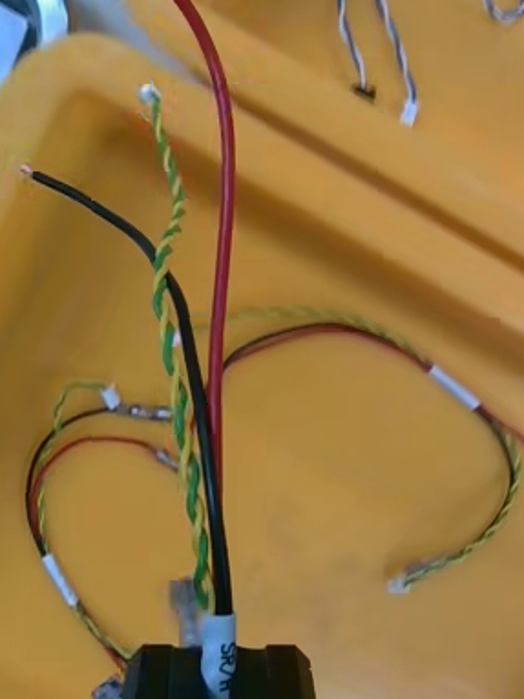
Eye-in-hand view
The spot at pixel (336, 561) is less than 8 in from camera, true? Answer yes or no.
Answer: no
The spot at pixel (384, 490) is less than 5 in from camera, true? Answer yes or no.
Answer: no
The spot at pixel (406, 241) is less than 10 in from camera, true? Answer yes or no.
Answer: yes
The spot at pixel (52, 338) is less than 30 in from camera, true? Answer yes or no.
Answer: yes
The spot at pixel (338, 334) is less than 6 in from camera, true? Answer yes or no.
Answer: no
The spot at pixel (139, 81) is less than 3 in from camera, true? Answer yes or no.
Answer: no
